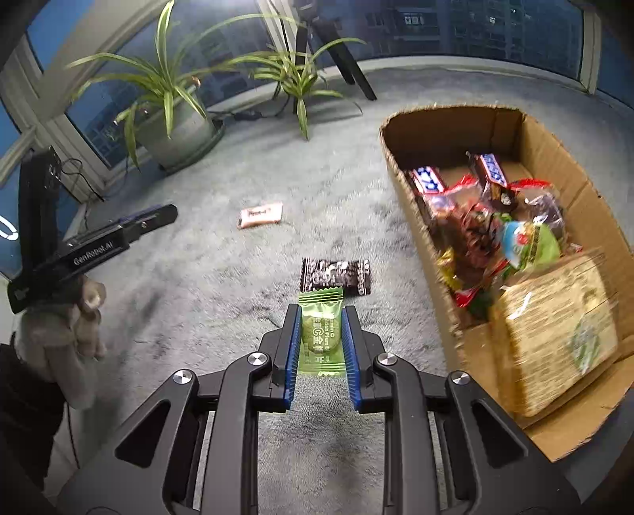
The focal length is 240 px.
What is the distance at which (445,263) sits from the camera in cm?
15.5

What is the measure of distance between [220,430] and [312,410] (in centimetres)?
11.6

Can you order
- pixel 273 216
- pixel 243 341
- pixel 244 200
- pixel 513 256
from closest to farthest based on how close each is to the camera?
1. pixel 513 256
2. pixel 243 341
3. pixel 273 216
4. pixel 244 200

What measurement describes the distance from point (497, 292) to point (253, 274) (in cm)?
19.2

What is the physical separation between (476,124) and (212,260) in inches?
11.92

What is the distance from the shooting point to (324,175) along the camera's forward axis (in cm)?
25.5

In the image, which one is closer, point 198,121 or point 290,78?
point 290,78

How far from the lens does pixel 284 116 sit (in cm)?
36.3

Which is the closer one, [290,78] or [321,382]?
[321,382]

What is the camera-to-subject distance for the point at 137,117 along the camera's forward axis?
265mm

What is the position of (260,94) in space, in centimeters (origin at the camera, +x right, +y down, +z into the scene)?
(-12.3, -33.2, 43.2)

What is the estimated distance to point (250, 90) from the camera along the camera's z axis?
44.3cm

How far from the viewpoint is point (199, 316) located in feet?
0.667

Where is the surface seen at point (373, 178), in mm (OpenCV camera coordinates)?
(56, -73, 235)

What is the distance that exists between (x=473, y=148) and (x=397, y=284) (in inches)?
6.73

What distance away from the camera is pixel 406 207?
160 mm

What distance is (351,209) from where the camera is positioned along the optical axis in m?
0.221

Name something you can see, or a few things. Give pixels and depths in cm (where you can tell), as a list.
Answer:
- cardboard box [416,222]
- green candy wrapper [320,333]: 12.2 cm
